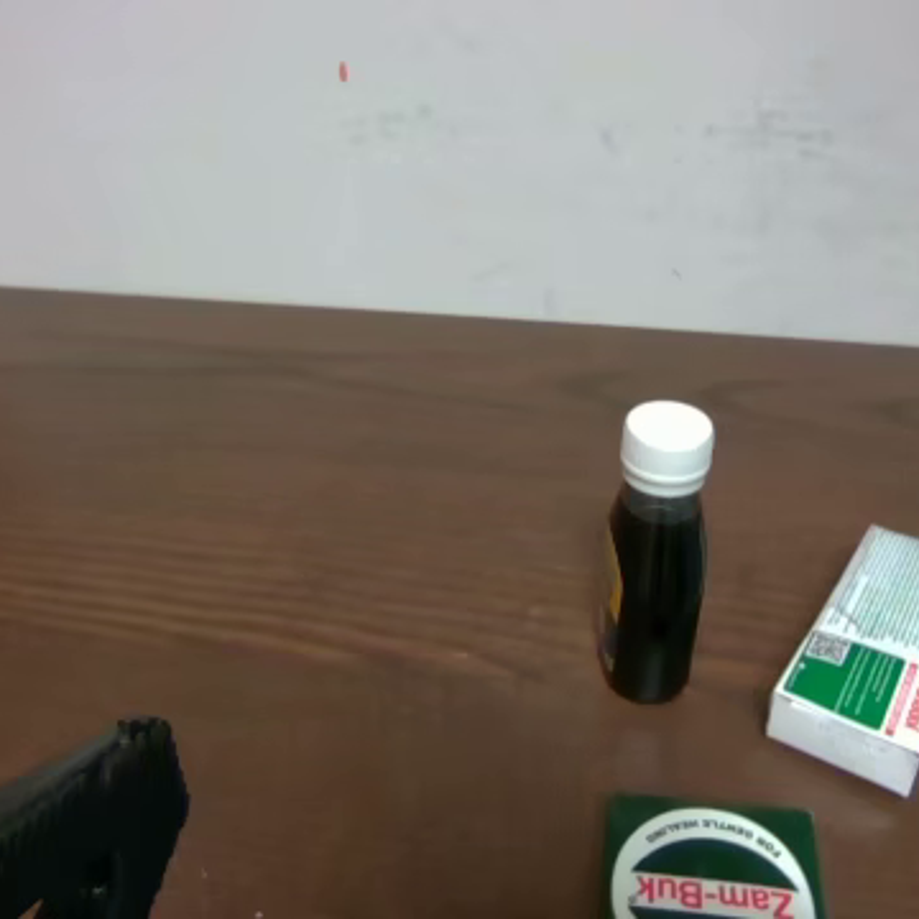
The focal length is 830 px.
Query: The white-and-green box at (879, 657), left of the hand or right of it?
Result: right
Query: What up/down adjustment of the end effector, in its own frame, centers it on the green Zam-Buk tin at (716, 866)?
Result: Down by 13.3 centimetres
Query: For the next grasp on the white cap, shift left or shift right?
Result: right
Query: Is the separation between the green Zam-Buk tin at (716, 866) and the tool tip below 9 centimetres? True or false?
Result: False
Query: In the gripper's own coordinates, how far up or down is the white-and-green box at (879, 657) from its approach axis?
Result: Down by 12.2 centimetres
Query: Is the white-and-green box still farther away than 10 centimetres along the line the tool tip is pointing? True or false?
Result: True
